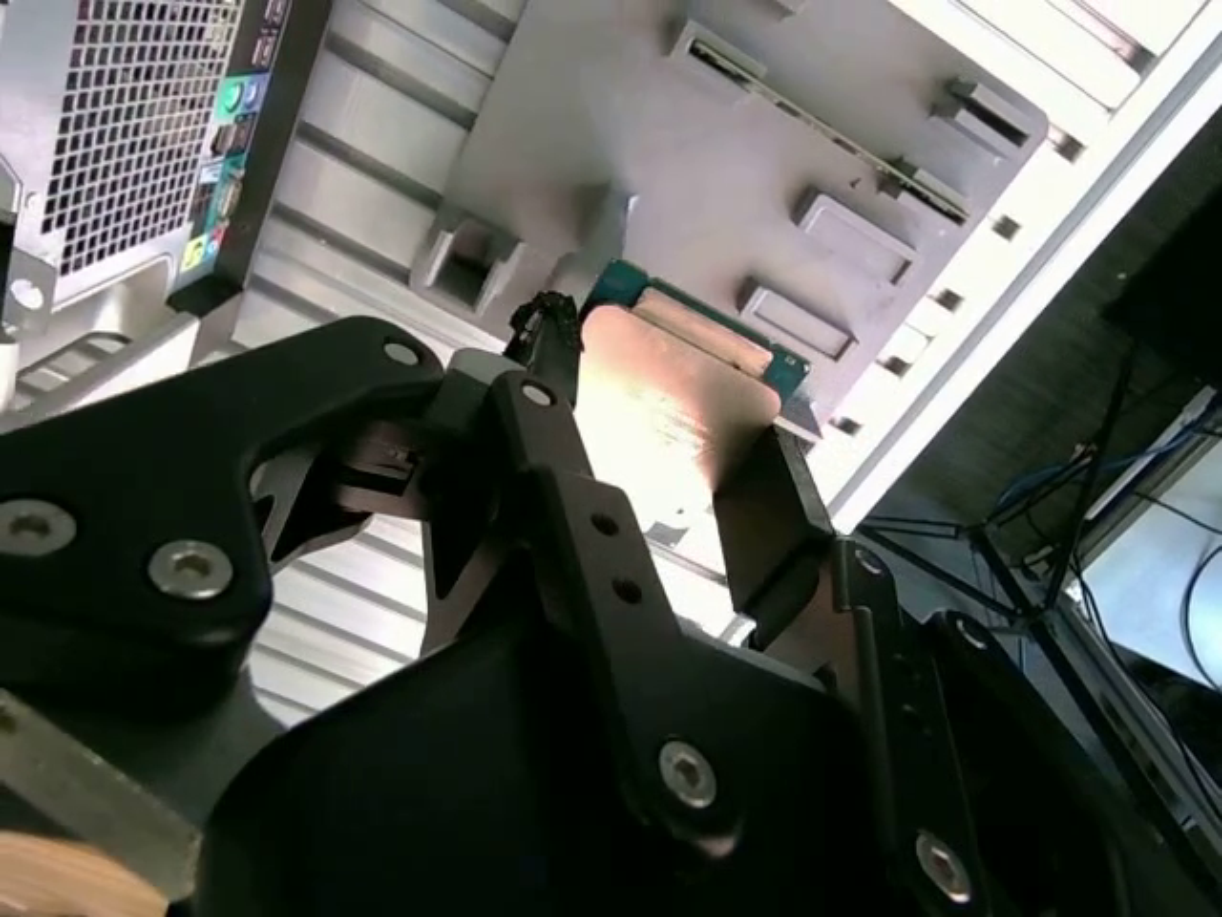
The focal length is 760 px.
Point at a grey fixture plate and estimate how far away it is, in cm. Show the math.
Position in the image: (600, 104)
Edges: (482, 112), (964, 239)
Size in the image = √((964 - 482)² + (239 - 112)²) = 498 px
Actual size ≈ 22.2 cm
Depth = focal length × actual size / size in the image = 760 × 22.2 / 498 = 33.9 cm
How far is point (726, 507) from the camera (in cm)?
16.2
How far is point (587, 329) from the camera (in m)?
0.14
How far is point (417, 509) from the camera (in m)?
0.11
